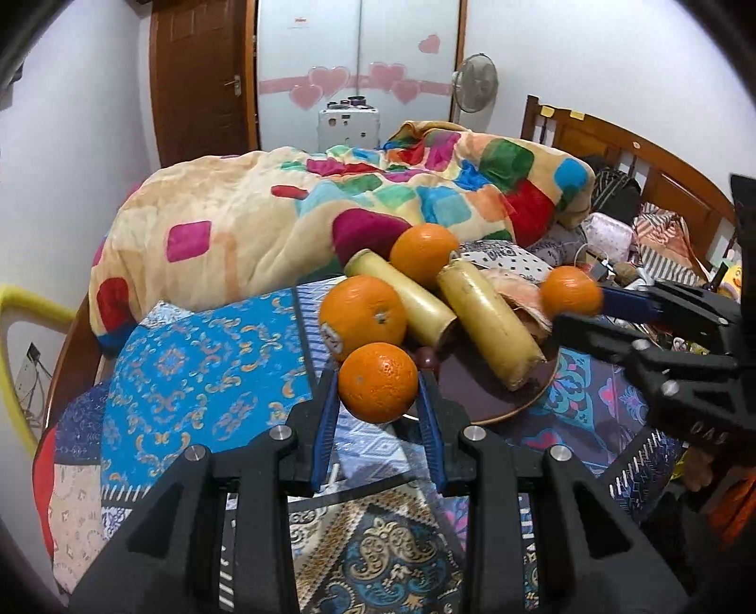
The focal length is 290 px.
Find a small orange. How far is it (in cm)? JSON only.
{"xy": [379, 376], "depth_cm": 10.6}
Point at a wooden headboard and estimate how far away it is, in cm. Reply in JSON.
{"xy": [573, 135], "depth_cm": 104.3}
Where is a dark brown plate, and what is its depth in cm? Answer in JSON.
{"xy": [468, 382], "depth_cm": 20.1}
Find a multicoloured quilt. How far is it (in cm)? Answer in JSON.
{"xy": [211, 233], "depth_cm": 43.2}
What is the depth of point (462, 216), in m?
0.561
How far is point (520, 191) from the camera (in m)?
0.610
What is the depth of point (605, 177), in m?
0.808
